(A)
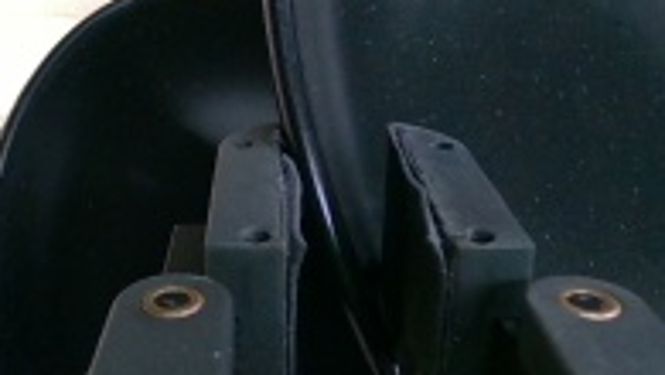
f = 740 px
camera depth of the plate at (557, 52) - 7.6 inches.
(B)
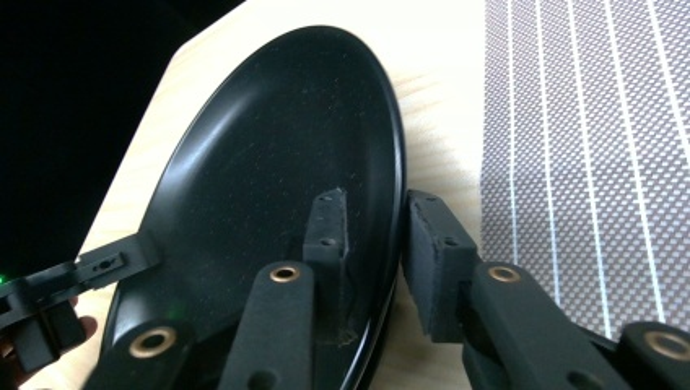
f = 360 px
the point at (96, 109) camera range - 47.8 inches.
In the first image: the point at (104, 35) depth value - 6.9 inches.
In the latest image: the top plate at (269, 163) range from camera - 8.3 inches.
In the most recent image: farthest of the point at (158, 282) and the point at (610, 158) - The point at (158, 282).
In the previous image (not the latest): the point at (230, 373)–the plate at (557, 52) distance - 6.1 inches.
